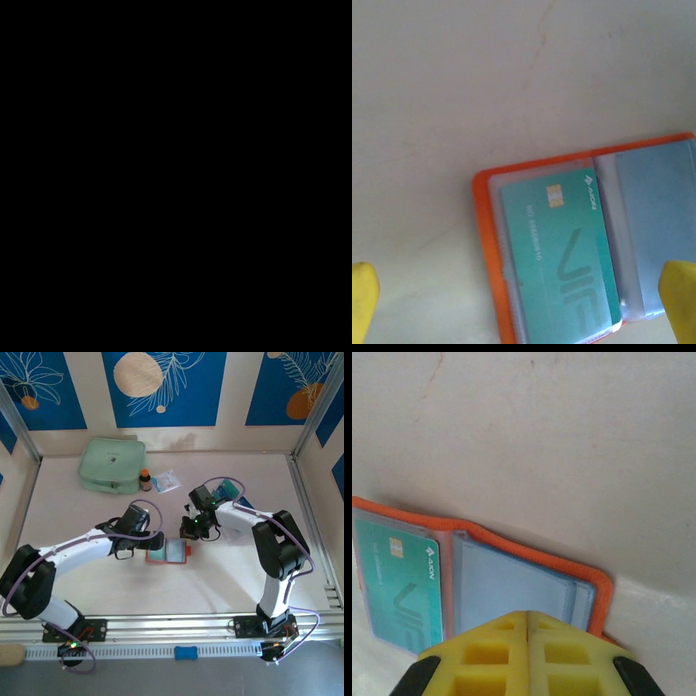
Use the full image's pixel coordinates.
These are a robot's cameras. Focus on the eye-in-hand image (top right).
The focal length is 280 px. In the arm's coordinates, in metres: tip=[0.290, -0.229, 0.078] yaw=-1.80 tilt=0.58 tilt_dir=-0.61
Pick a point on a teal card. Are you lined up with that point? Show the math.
Teal card: at (559, 259)
Going straight down, the gripper lands at: (497, 252)
Error right in the picture ≈ 0.032 m
Error up in the picture ≈ -0.005 m
Picture right, in the arm's axes = (cos(yaw), sin(yaw)) = (cos(-1.80), sin(-1.80)) = (-0.227, -0.974)
Picture up, in the arm's axes = (-sin(yaw), cos(yaw)) = (0.974, -0.227)
Move = error right · picture right + error up · picture up = 0.032 · (-0.227, -0.974) + (-0.005) · (0.974, -0.227) = (-0.012, -0.030) m
Target = tip + move = (0.290, -0.229) + (-0.012, -0.030) = (0.278, -0.259) m
Distance to move = √((-0.012)² + (-0.030)²) = 0.032 m
Lined up (within 0.02 m)? 0.032 ≥ 0.02, so no
